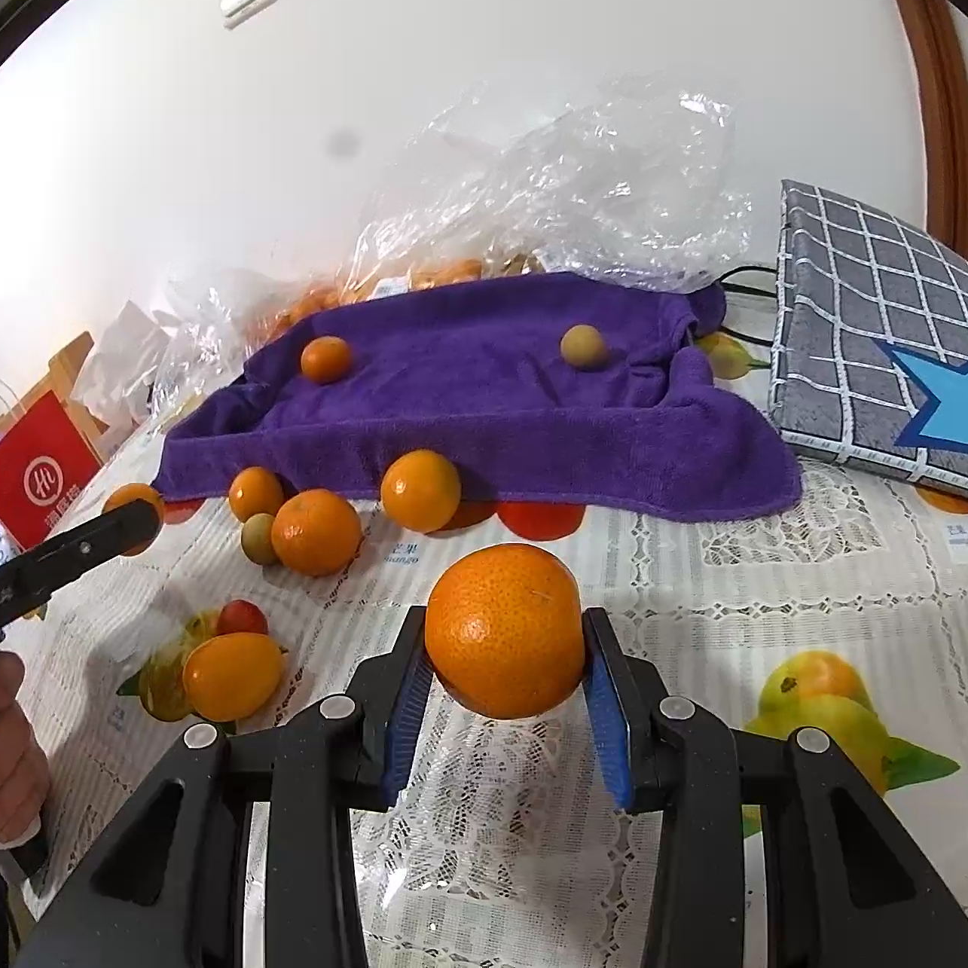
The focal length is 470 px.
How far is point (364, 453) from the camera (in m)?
0.211
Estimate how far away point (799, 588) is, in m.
0.139
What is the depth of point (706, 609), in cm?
14.4
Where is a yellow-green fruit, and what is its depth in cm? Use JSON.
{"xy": [809, 673], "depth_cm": 11.7}
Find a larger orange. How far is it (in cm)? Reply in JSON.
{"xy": [504, 612], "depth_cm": 9.5}
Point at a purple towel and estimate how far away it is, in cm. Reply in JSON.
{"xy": [462, 371], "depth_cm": 29.9}
